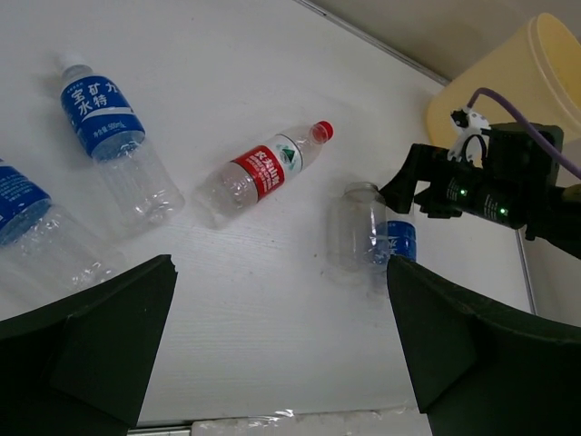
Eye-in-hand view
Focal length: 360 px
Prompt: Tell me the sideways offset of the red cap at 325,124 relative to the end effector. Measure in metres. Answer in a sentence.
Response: The off-center distance of the red cap at 325,124 from the gripper centerline is 0.057 metres to the right.

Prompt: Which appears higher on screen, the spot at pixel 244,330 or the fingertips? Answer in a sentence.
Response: The fingertips are higher in the picture.

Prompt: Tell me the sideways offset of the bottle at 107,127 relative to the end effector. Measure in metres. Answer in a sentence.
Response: The off-center distance of the bottle at 107,127 from the gripper centerline is 0.183 metres to the left.

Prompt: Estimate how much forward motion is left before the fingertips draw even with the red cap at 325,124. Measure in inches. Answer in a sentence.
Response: To be level with the red cap at 325,124, the gripper must still advance 14.8 inches.

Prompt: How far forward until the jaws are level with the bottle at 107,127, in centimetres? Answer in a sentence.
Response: For the fingertips to be even with the bottle at 107,127, the arm must advance 22.3 centimetres.

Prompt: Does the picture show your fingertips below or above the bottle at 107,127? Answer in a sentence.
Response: In the picture, the fingertips are below the bottle at 107,127.

